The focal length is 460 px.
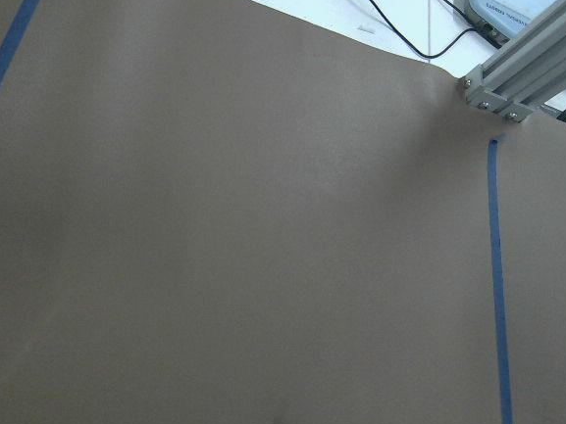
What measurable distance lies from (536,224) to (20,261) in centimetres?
41.1

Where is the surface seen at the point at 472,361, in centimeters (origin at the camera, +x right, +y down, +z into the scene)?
(14.2, 11.3, 34.3)

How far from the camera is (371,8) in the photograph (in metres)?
0.597

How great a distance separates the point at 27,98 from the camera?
0.976 ft

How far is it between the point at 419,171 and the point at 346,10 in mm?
295

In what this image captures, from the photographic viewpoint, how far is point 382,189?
369mm

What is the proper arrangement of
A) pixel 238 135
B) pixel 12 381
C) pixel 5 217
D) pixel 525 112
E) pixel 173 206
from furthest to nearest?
pixel 525 112
pixel 238 135
pixel 173 206
pixel 5 217
pixel 12 381

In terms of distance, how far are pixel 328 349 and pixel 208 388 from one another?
84mm

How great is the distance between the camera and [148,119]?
321mm

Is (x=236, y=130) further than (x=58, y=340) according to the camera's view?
Yes

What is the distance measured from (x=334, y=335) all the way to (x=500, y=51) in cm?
28.7

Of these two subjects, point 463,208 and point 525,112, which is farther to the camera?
point 525,112

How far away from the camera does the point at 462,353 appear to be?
342 millimetres

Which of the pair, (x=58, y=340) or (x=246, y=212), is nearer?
(x=58, y=340)

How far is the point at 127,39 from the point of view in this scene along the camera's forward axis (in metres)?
0.337

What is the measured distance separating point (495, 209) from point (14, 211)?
0.373m

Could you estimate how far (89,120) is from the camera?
30.7 cm

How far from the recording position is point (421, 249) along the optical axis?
14.26 inches

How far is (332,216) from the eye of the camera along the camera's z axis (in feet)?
1.132

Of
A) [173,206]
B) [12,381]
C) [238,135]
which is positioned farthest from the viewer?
[238,135]

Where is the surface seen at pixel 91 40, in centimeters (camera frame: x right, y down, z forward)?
(-13.7, -12.3, 32.7)

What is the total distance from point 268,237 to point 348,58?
189mm

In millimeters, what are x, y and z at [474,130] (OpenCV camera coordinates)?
(179, -76, 427)
